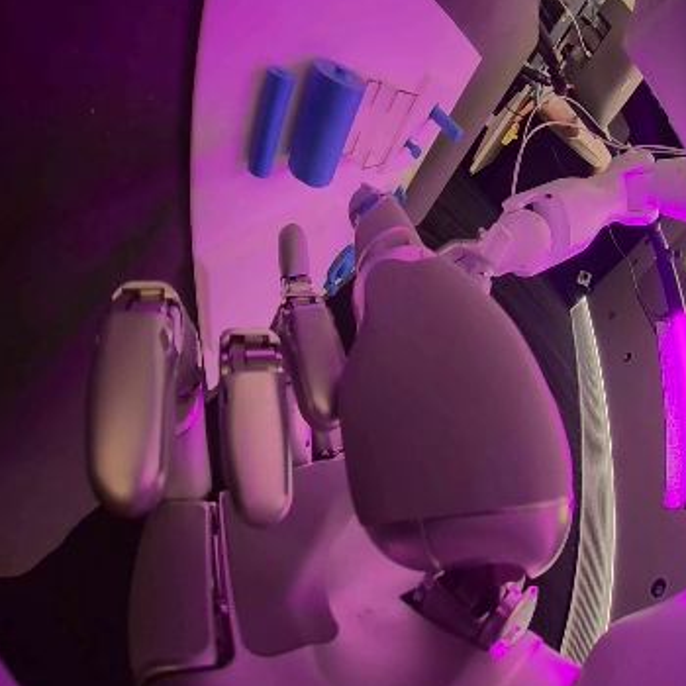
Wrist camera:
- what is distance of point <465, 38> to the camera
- The distance between the lens and point <465, 38> is 18.8 centimeters.
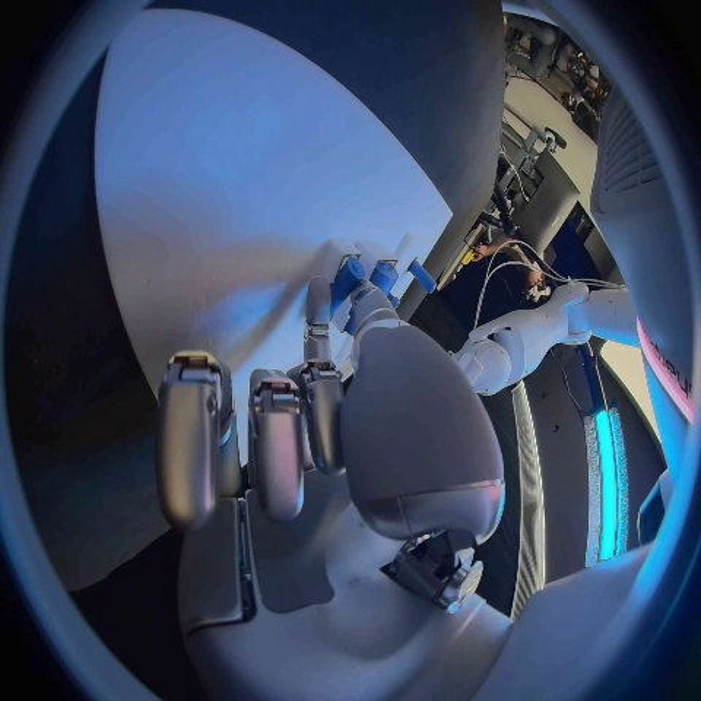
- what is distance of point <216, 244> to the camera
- The distance between the lens and point <216, 244> is 6.4 centimeters.
